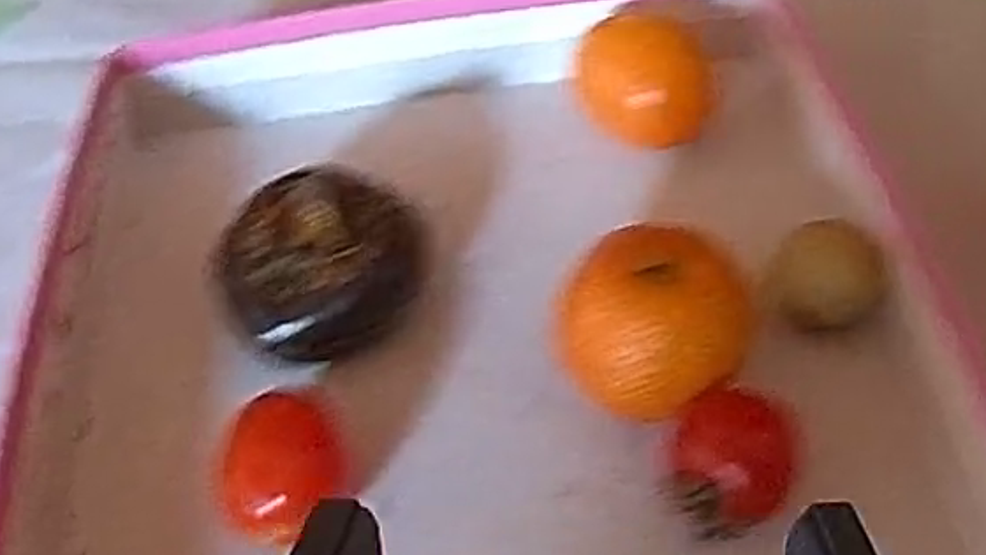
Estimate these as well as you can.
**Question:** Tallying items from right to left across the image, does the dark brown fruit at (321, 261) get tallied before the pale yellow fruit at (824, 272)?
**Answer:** No

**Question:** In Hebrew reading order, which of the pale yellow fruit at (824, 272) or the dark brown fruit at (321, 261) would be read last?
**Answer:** The dark brown fruit

